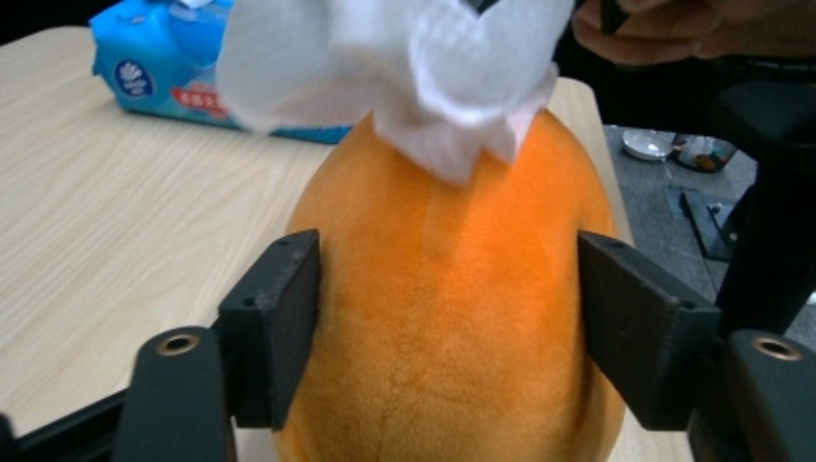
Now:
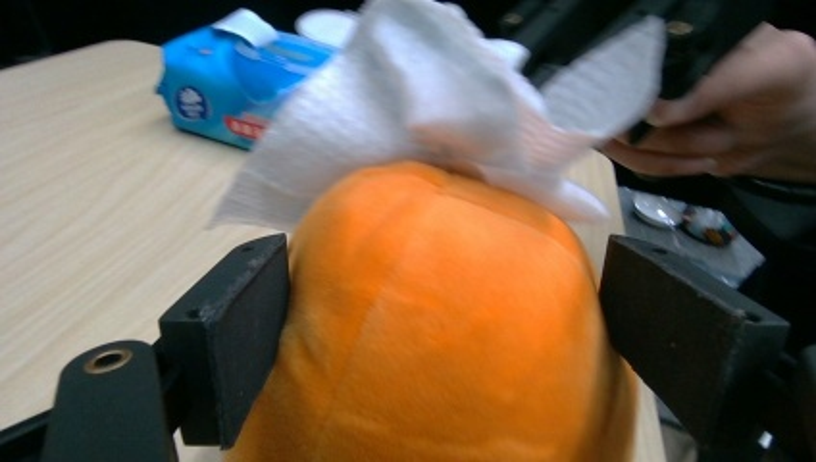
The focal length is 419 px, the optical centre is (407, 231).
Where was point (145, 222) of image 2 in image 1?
[98, 210]
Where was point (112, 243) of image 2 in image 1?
[64, 236]
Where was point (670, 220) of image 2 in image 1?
[661, 152]
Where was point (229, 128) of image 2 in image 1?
[179, 101]
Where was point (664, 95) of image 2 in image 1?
out of view
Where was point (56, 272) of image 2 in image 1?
[5, 273]
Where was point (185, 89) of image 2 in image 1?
[124, 64]
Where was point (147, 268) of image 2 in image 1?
[104, 256]
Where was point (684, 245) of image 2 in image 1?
[676, 175]
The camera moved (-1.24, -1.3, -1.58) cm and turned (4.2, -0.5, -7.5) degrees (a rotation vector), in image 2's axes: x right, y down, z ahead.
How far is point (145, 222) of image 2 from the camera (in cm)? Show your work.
Match in image 1: (98, 210)
Lens distortion: small
With the camera's turn undone = (98, 210) rotated by (-4.2, 0.5, 7.5) degrees = (108, 201)
Disparity in x = 108 - 145 = -37 px
Pixels from centre = 108 - 407 = -299 px
Depth = (focal length * move right - pixels from centre * move ahead) / disparity = (419 * (-1.24) - (-299) * (-1.58)) / (-37) = (-519.56 - 472.42) / (-37) = -991.98 / (-37) = 26.8 cm
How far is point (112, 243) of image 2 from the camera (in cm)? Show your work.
Match in image 1: (64, 236)
Lens distortion: small
With the camera's turn undone = (64, 236) rotated by (-4.2, 0.5, 7.5) degrees = (70, 222)
Disparity in x = 70 - 112 = -42 px
Pixels from centre = 70 - 407 = -337 px
Depth = (focal length * move right - pixels from centre * move ahead) / disparity = (419 * (-1.24) - (-337) * (-1.58)) / (-42) = (-519.56 - 532.46) / (-42) = -1052.02 / (-42) = 25.0 cm
